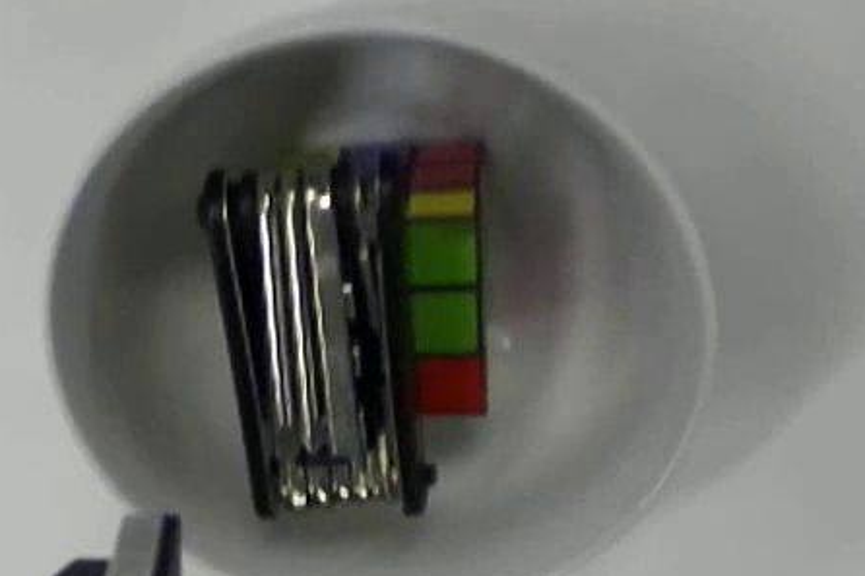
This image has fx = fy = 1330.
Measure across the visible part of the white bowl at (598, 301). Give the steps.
Real size ≈ 15.3 cm
Opposite edges: (71, 210), (686, 430)
Apparent size = √((686 − 71)² + (430 − 210)²) = 653 px
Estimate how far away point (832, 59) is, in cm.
33.5
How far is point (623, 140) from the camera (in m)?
0.276
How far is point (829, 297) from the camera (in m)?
0.367
